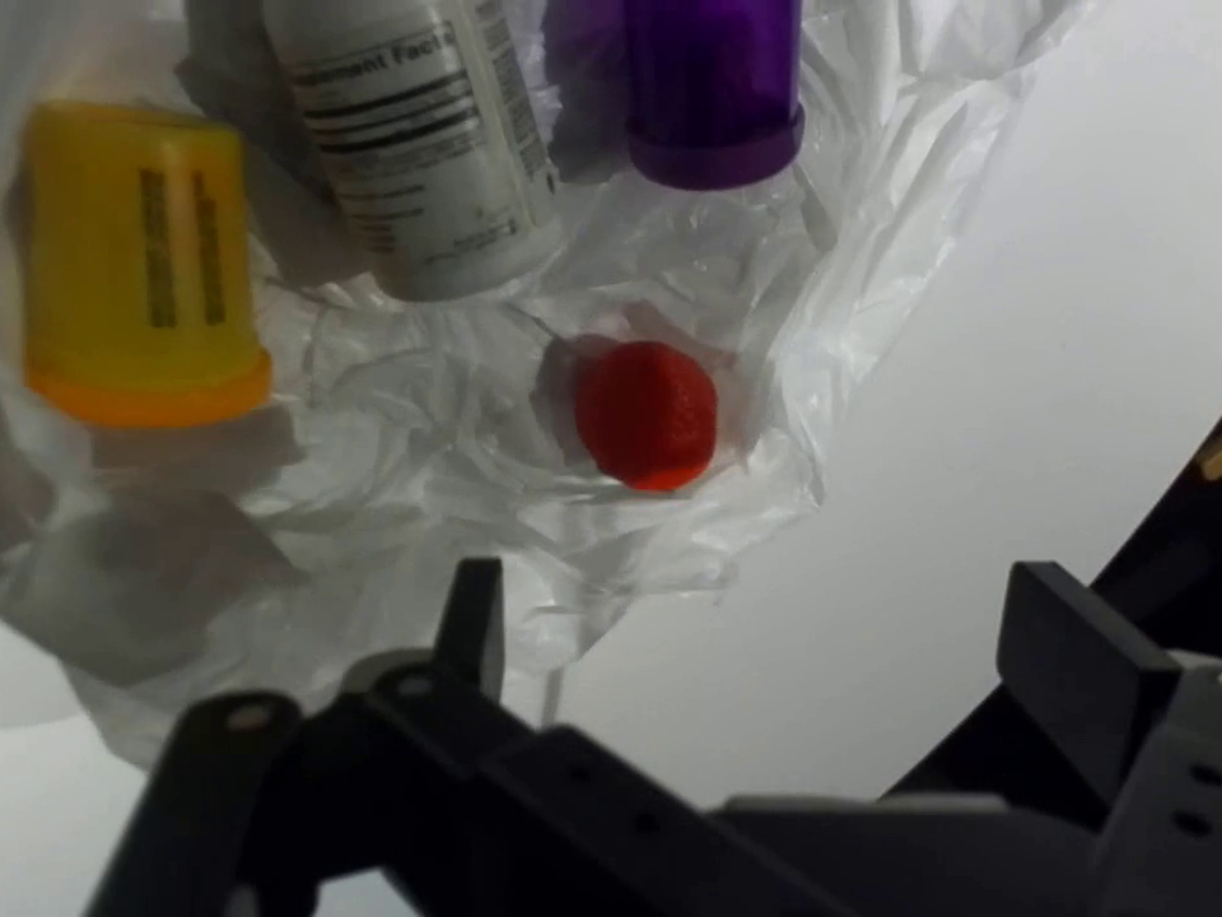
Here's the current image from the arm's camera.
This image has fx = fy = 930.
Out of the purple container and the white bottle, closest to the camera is the white bottle.
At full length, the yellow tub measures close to 6 cm.
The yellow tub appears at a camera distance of 18 cm.
